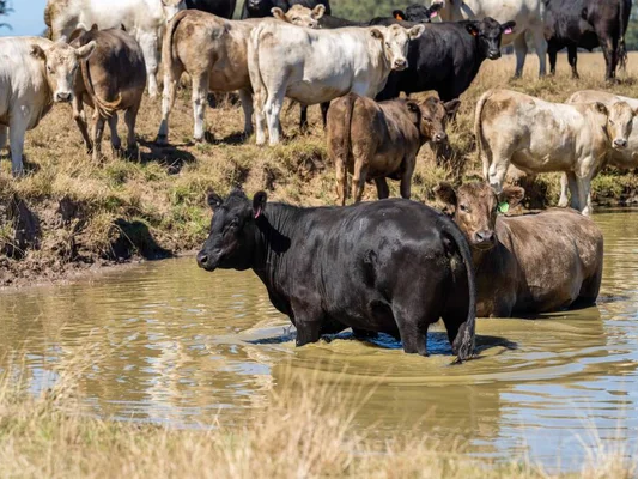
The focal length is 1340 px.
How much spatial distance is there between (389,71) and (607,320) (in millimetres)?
10761

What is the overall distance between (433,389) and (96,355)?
2761mm

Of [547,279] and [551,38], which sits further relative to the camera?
[551,38]

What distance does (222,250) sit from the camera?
10220 millimetres

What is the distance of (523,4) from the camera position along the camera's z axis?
1066 inches

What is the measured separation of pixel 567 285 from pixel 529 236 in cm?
57

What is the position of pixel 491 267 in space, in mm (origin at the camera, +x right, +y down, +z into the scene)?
(1422, 232, 11037)

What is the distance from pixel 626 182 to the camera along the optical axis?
21923 millimetres

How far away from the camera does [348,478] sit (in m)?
5.82

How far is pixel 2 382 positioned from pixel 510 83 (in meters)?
18.4

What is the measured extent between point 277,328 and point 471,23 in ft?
42.8

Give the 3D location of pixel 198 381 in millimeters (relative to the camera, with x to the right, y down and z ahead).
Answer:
(-808, 948, 8922)

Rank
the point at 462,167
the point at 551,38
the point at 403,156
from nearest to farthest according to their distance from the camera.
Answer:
the point at 403,156 → the point at 462,167 → the point at 551,38

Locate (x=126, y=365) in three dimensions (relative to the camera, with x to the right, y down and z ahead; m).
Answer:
(-1.37, 0.90, 9.51)

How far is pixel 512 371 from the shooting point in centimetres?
905

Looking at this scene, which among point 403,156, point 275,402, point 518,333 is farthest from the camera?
point 403,156

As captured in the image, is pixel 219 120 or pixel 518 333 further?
pixel 219 120

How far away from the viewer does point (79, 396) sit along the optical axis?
8.06m

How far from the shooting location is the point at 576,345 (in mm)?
10081

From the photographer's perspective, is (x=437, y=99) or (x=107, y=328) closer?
(x=107, y=328)

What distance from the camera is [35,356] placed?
9840 mm

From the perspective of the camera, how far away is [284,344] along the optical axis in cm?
1025

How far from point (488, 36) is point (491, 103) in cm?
603
